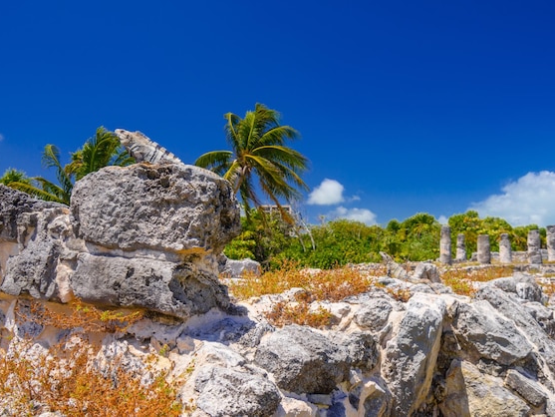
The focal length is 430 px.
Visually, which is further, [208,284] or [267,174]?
[267,174]

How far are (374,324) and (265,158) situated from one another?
519 inches

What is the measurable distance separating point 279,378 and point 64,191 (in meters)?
15.7

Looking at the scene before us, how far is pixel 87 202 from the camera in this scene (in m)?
3.27

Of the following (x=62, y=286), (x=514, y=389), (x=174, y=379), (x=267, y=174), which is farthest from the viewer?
(x=267, y=174)

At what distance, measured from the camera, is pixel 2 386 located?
8.97ft

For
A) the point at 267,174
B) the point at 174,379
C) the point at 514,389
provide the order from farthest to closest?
the point at 267,174, the point at 514,389, the point at 174,379

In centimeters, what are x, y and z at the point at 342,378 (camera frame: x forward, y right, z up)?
(316, 48, -125)

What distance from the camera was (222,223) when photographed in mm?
3437

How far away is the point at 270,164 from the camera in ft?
51.7

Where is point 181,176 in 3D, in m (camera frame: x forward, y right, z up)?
(3.18, -0.70, 0.24)

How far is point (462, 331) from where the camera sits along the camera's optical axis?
13.8 ft

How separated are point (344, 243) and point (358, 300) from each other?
15757mm

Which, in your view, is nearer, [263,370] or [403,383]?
[263,370]

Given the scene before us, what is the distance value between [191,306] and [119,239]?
716 mm

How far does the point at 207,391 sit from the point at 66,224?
182cm

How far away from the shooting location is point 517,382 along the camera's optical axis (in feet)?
12.7

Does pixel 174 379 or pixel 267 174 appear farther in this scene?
pixel 267 174

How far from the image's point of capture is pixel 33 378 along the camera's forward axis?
2854 millimetres

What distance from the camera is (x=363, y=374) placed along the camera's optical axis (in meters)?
3.49

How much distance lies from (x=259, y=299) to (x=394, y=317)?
1.31 meters

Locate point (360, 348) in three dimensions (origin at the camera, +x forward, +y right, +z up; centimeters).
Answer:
(346, 67, -113)

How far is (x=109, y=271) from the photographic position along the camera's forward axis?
311 centimetres
